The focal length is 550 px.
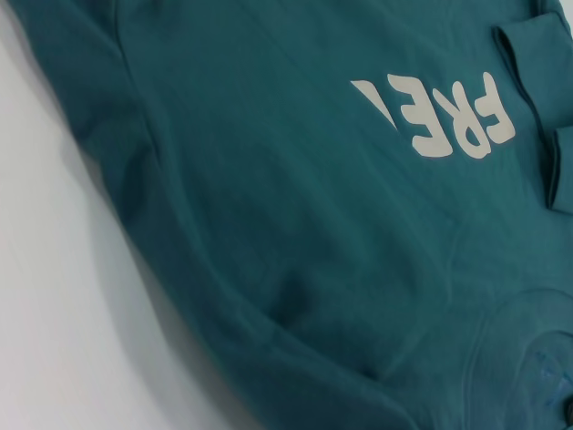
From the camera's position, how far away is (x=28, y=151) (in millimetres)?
189

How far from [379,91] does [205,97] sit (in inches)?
4.70

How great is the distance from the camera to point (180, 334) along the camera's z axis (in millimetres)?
193

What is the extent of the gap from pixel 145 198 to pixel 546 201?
0.915 ft

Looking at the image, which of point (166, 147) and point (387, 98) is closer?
point (166, 147)

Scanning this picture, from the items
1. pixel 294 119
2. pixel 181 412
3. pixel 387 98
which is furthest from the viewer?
pixel 387 98

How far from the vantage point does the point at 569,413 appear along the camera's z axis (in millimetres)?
287

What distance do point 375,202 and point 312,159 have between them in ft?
0.117

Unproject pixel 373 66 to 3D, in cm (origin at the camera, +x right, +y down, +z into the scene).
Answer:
(4.8, -8.3, 31.3)

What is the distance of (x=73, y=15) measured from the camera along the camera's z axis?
0.208 meters

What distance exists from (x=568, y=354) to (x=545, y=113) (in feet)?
0.595

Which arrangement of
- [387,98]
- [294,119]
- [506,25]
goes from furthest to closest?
[506,25], [387,98], [294,119]

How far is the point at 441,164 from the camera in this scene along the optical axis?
0.313 meters

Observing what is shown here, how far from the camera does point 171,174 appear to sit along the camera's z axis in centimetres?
19.6

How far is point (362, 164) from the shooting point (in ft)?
0.873

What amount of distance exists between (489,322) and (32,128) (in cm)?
22.3

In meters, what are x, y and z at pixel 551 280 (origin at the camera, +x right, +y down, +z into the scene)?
(0.155, 0.038, 0.329)

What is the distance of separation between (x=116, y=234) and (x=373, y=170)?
0.130 meters

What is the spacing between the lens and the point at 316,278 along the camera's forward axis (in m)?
0.217

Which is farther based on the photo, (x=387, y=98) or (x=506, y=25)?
(x=506, y=25)

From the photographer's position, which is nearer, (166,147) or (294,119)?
(166,147)

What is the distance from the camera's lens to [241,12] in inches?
10.61

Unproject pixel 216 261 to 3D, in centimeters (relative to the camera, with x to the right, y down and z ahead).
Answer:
(-2.5, 1.7, 19.7)
